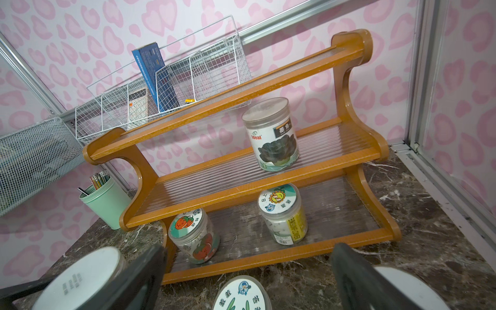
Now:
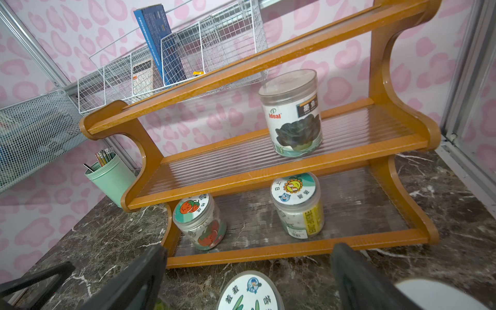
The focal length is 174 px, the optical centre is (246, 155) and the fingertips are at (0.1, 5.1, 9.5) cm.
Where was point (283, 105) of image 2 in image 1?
[262, 128]
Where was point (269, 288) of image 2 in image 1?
[257, 289]
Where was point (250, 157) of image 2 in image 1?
[239, 172]
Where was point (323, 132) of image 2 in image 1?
[300, 148]
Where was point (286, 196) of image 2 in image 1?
[271, 206]
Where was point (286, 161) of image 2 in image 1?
[270, 175]
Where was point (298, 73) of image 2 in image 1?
[274, 101]
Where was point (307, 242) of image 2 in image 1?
[293, 248]
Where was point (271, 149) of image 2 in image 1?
[257, 165]
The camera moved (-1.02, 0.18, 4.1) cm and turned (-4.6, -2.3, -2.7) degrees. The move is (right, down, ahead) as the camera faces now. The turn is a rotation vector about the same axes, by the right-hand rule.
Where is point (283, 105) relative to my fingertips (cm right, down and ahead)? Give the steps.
Same point in image 1: (262, 128)
Lens distortion: small
Without the rotation = (262, 128) rotated by (4.6, 2.3, 2.7) degrees = (271, 114)
Parallax in x = 271 - 283 = -12 px
Pixels from centre = 271 - 246 = 25 px
Depth = (focal length * move right - pixels from centre * move ahead) / parallax = (174 * (-1.02) - 25 * 4.1) / (-12) = (-177.48 - 102.5) / (-12) = -279.98 / (-12) = 23.3 cm
Right of the camera: about 5.0 cm
Down from the camera: about -6.2 cm
Offset = (right, down, depth) - fingertips = (5.0, -6.2, 23.3) - (0.1, 5.1, 9.5) = (4.9, -11.3, 13.8) cm
Is that point where the fingertips would close? no
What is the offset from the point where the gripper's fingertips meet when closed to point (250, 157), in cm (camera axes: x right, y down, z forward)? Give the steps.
Same point in image 1: (239, 172)
Lens distortion: small
Without the rotation = (239, 172) rotated by (4.6, 2.3, 2.7) degrees = (246, 158)
Parallax in x = 246 - 250 = -4 px, too small to triangulate
Depth: about 32.2 cm
Right of the camera = (x - centre x) * depth / focal length = (250 - 246) * 32.2 / 174 = 0.7 cm
Down from the camera = (y - centre y) * depth / focal length = (157 - 155) * 32.2 / 174 = 0.4 cm
Offset = (right, down, depth) - fingertips = (0.7, 0.4, 32.2) - (0.1, 5.1, 9.5) = (0.6, -4.7, 22.7) cm
Is that point where the fingertips would close? no
